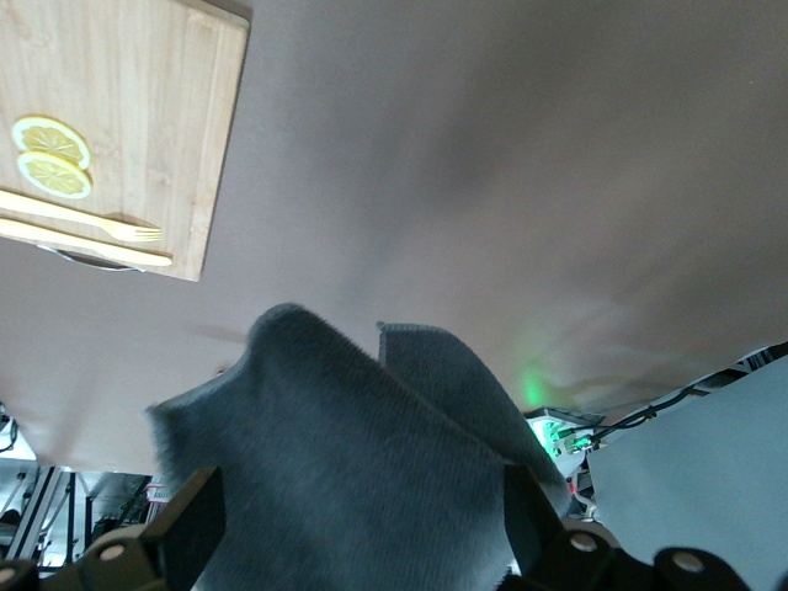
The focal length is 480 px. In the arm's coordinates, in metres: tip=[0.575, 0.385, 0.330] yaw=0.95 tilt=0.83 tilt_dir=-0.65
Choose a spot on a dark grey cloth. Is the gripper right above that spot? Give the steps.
Dark grey cloth: at (360, 489)
Where the gripper would land: (385, 22)
Gap right in the image: about -0.003 m
Gap up in the image: about -0.018 m
Image right, in the arm's axes = (cos(yaw), sin(yaw)) = (cos(0.95), sin(0.95)) = (0.582, 0.813)
Image up, in the arm's axes = (-sin(yaw), cos(yaw)) = (-0.813, 0.582)
Move = gap right * image right + gap up * image up = -0.003 * (0.582, 0.813) + (-0.018) * (-0.813, 0.582) = (0.013, -0.013) m
Target = tip + move = (0.575, 0.385) + (0.013, -0.013) = (0.588, 0.372) m
Distance to move = sqrt(0.013^2 + (-0.013)^2) = 0.018 m
Lined up (within 0.02 m)? 0.018 < 0.02, so yes
